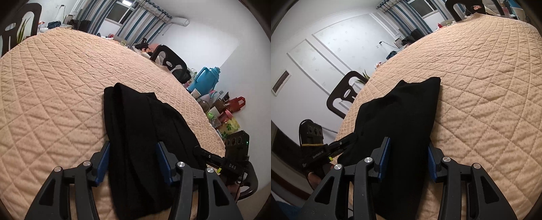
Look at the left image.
What's the distance to the quilted worktop at (x=50, y=88) from the camera position? Don't use digits.
Answer:
twelve centimetres
the camera and the point at (x=124, y=200) less than 5 centimetres apart? (Y/N)
Answer:
N
What's the camera's distance to the point at (x=160, y=108)? Don't use digits.
Answer:
eighteen centimetres
Is the point at (x=129, y=132) farther from the camera than the point at (x=71, y=70)? (Y/N)
Answer:
N
Compute the depth of the point at (x=137, y=85) in camera coordinates. Don't use digits.
Answer:
twenty-seven centimetres
